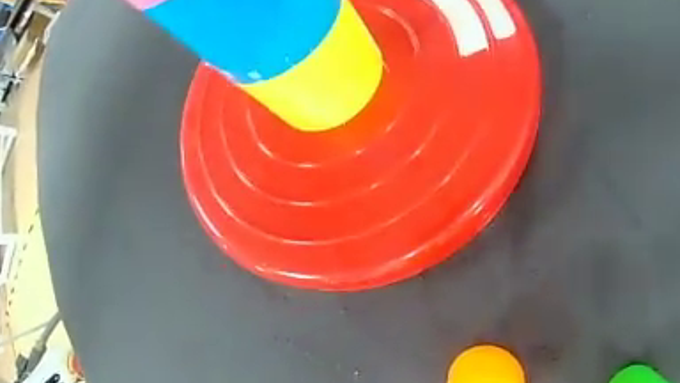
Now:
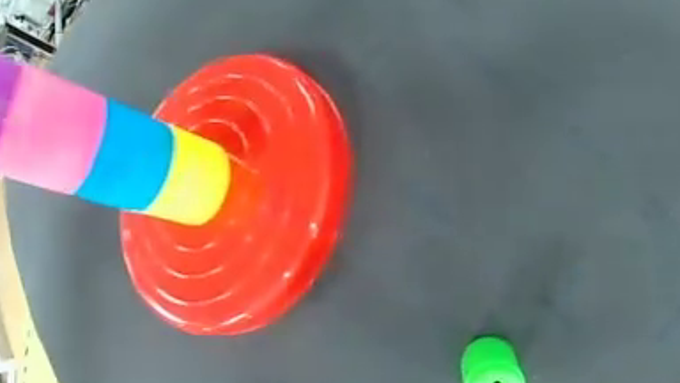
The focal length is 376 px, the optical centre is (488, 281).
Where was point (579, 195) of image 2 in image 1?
out of view
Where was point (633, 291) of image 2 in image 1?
out of view
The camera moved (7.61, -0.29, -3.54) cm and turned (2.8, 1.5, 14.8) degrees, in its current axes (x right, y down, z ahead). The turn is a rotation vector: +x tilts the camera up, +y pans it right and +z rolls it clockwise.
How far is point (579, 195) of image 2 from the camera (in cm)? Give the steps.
In image 1: out of view, so can't triangulate
Depth: about 19.8 cm
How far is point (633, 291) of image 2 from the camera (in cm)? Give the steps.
In image 1: out of view, so can't triangulate
Depth: about 20.0 cm
